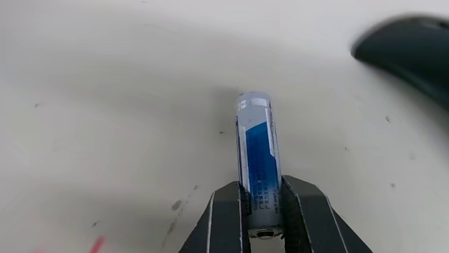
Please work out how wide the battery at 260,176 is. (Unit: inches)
0.5
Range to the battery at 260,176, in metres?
0.093
